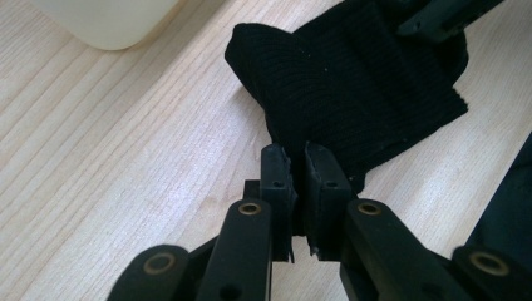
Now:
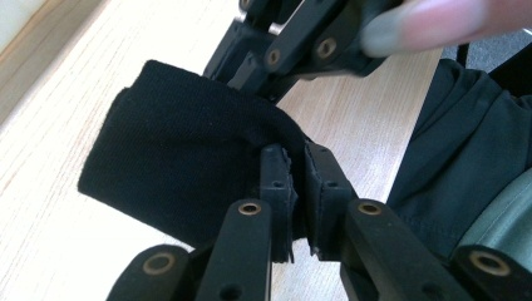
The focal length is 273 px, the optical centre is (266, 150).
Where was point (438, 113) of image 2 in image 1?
out of view
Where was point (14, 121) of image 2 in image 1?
[215, 21]
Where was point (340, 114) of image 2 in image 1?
[487, 61]
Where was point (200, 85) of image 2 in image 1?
moved
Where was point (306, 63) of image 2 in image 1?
moved
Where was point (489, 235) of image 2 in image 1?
out of view
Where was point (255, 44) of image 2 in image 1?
moved
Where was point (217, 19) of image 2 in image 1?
out of view
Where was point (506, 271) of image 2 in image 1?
on the gripper
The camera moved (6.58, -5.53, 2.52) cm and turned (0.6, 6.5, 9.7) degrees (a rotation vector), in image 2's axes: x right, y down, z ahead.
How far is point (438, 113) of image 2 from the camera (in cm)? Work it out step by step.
Match in image 1: out of view, so can't triangulate
Depth by eye ≈ 24.0 cm
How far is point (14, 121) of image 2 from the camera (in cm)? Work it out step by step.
Match in image 1: (215, 21)
Lens distortion: small
With the camera's turn undone = (215, 21) rotated by (-0.6, -6.5, -9.7) degrees = (161, 34)
Shift in x = 161 − 14 = 147 px
Pixels from centre = 161 − 266 = -105 px
Depth = (focal length × move right − pixels from centre × move ahead) ÷ shift = (273 × 6.58 − (-105) × 2.52) ÷ 147 = (1796.34 − (-264.6)) ÷ 147 = 2060.94 ÷ 147 = 14.0 cm
